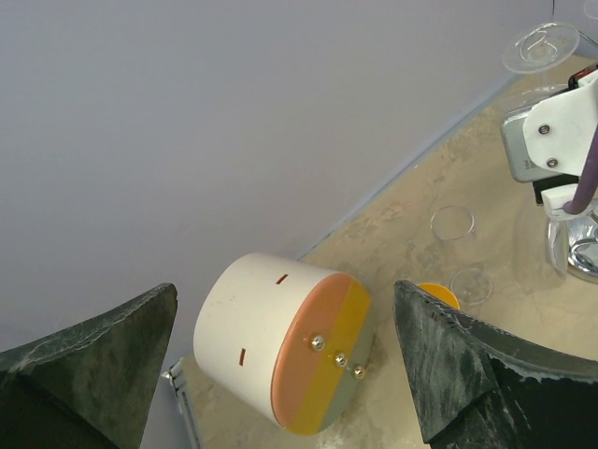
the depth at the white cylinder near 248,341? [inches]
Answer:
~18.5 inches
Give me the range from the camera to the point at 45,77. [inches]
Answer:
~17.9 inches
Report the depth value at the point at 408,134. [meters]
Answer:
~0.793 meters
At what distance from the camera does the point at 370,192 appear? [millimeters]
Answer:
~826 millimeters
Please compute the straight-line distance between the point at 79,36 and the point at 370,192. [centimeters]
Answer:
~59.5 centimeters
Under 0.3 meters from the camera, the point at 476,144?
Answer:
no
